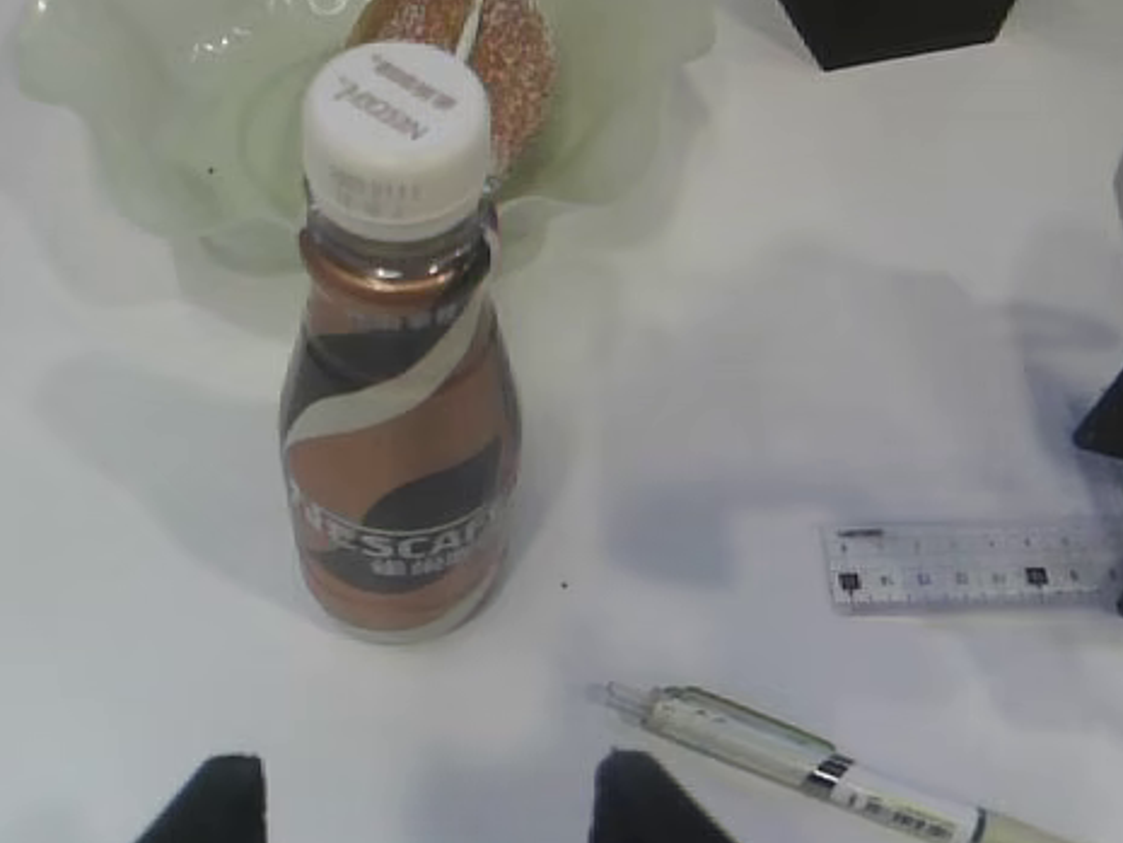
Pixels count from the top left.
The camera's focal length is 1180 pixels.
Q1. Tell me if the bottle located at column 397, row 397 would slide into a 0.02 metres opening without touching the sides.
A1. no

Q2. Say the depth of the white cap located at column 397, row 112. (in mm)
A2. Roughly 196 millimetres.

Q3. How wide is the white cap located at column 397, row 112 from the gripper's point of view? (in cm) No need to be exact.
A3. About 3 centimetres, judging by the image.

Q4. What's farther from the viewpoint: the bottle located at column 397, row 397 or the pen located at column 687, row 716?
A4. Looks like the pen.

